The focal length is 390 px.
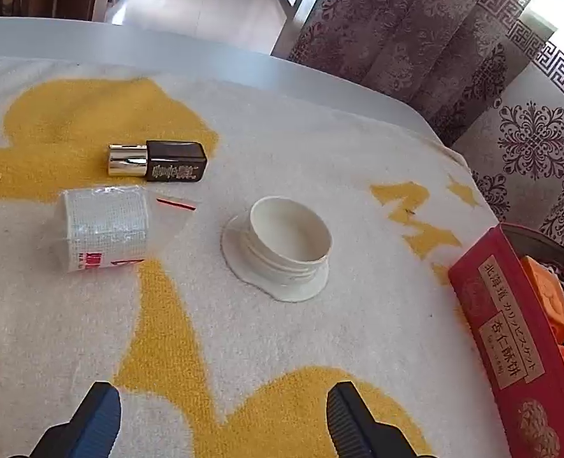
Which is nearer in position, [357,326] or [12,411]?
[12,411]

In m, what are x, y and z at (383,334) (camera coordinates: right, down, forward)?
(0.061, 0.060, 0.220)

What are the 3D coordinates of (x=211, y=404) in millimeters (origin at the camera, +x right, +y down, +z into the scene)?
(-29, 73, 150)

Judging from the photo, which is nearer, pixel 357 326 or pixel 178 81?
pixel 357 326

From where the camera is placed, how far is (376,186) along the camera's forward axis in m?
0.329

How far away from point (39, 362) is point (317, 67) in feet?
1.960

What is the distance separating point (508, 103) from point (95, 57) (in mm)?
557

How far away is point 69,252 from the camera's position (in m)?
0.145

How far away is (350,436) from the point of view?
9.1cm

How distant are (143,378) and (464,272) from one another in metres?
0.239

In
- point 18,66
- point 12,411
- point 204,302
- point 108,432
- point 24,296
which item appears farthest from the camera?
point 18,66

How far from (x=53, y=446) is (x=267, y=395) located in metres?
0.109

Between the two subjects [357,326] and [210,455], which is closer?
[210,455]

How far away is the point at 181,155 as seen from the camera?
0.227m

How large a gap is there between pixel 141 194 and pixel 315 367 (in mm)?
116

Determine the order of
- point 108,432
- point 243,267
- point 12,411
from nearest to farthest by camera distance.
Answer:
point 108,432
point 12,411
point 243,267

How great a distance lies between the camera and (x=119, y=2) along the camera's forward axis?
222.5cm

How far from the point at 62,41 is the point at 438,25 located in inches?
18.52

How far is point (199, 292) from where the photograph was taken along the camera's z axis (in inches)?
7.37

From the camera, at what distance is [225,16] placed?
263.1 centimetres

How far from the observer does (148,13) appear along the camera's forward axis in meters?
2.214

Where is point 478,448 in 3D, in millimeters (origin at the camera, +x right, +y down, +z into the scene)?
(128, 127, 192)

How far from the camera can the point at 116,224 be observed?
153 millimetres
